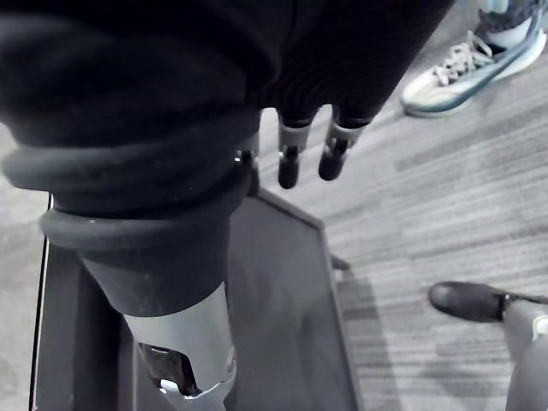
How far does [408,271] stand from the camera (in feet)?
1.948

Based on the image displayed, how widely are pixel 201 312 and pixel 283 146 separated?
9.2 centimetres

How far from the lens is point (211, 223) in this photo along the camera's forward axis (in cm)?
6.4

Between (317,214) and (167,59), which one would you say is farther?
(317,214)

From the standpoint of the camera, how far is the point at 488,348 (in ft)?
1.596

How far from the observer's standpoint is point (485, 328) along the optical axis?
0.497 metres

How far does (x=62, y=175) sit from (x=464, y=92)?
77.1 centimetres

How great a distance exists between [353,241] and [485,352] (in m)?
0.333

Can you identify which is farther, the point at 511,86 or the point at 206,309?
the point at 511,86

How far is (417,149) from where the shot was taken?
2.093 ft

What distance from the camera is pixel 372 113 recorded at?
3.98 inches

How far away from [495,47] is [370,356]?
28.93 inches

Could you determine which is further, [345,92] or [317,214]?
[317,214]

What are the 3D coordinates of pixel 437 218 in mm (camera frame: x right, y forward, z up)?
(380, 583, -8)

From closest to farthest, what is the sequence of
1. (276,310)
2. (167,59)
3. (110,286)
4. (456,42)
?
(167,59), (110,286), (276,310), (456,42)

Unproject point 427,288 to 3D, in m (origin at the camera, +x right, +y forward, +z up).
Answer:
(0.349, 0.567, -0.160)

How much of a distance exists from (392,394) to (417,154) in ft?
1.811

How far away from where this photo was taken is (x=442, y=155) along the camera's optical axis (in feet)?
1.982

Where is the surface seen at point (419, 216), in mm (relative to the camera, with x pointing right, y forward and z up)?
(353, 606, -3)

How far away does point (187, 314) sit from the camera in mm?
74

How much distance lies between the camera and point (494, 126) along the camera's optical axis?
556 millimetres

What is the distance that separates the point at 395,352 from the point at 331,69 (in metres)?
0.669

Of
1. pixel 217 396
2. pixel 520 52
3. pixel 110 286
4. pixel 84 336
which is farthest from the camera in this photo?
pixel 520 52
